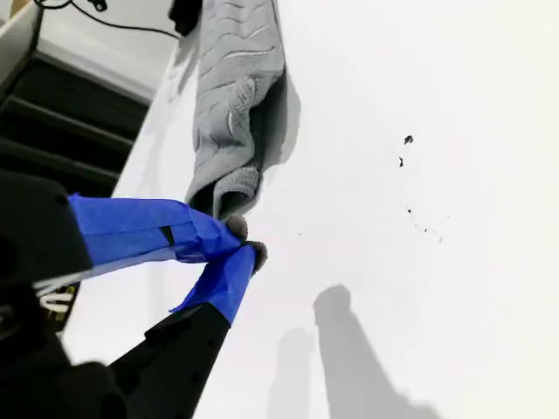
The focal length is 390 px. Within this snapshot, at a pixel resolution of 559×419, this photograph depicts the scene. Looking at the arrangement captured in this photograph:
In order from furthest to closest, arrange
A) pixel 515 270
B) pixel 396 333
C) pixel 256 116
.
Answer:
pixel 256 116
pixel 396 333
pixel 515 270

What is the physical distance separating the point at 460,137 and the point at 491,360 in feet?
0.223

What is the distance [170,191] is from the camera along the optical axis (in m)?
0.420

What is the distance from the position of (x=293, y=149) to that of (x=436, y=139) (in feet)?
0.309

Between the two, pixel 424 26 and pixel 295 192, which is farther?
pixel 295 192

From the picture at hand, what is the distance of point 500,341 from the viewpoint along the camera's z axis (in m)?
0.099

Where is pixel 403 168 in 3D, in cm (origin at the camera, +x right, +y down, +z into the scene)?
(4.5, -1.5, 14.5)

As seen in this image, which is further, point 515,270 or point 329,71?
point 329,71

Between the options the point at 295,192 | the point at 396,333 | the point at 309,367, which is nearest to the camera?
the point at 396,333

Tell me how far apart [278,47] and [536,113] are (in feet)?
0.663

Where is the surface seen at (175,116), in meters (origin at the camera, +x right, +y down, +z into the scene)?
(-0.140, -0.121, 0.518)

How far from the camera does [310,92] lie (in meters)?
0.224

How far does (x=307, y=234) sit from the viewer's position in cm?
18.2

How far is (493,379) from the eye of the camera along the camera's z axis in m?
0.098

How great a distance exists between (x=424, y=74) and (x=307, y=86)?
0.293ft

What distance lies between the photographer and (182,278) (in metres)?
0.301

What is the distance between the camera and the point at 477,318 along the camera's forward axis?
0.106m

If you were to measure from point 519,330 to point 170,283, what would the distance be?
0.273 metres

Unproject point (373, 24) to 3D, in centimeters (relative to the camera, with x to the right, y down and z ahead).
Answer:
(4.4, -8.9, 19.2)

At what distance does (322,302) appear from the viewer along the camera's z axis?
15.9cm

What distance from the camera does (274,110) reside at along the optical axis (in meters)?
0.256

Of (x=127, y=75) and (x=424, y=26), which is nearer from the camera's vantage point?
(x=424, y=26)
